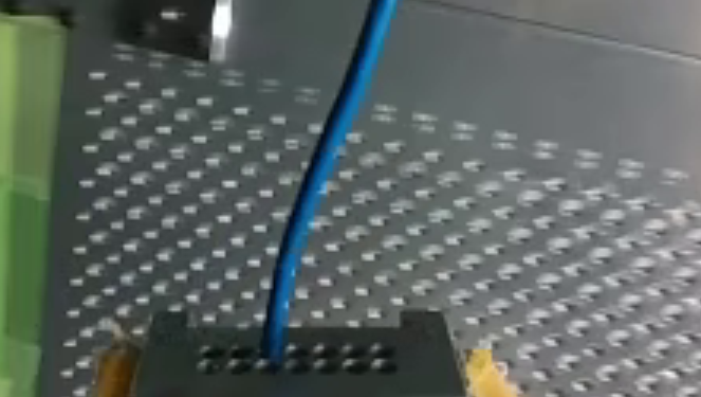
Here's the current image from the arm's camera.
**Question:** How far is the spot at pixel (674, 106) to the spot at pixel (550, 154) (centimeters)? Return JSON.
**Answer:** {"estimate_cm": 6}

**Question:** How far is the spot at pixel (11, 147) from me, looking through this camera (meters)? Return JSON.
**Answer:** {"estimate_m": 0.52}

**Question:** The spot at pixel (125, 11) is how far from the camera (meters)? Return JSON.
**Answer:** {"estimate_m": 0.49}

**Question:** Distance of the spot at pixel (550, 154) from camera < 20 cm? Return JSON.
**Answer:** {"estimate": false}

